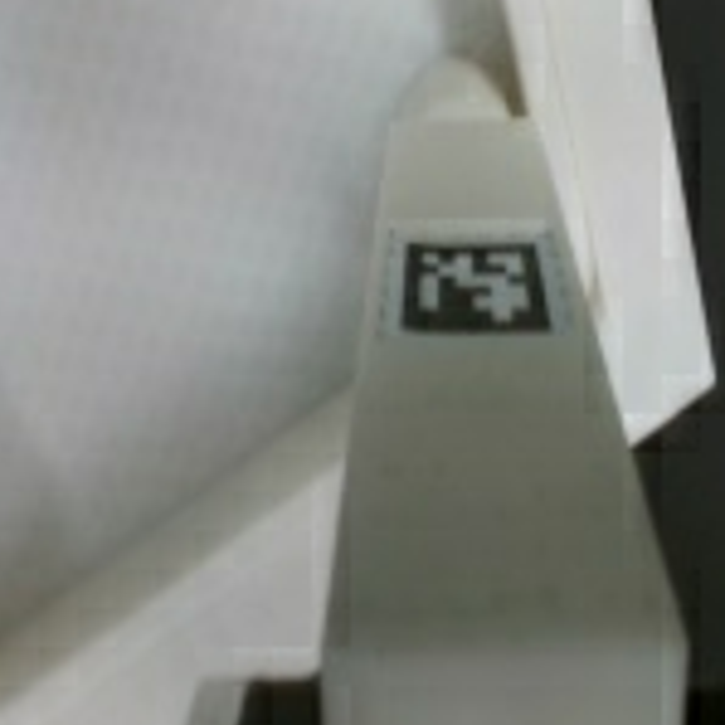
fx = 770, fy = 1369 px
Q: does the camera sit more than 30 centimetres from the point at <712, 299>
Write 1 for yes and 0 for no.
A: 0
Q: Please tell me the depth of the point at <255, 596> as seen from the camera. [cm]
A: about 19.2 centimetres
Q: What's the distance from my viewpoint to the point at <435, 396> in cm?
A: about 8.7 centimetres
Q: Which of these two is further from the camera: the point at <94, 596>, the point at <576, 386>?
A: the point at <94, 596>
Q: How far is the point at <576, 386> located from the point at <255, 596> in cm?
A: about 12.1 centimetres
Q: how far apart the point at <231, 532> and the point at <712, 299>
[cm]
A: about 13.0 centimetres
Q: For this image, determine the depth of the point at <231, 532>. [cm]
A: about 19.4 centimetres
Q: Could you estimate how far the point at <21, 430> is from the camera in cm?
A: about 21.2 centimetres
